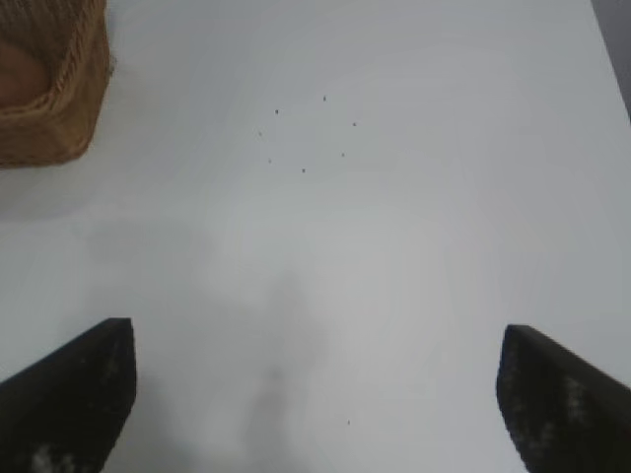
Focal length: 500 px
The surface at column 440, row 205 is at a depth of 0.476 m.
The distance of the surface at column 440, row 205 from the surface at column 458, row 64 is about 0.194 m.
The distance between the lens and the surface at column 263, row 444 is 0.337 m.
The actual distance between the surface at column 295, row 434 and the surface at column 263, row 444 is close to 0.022 m.
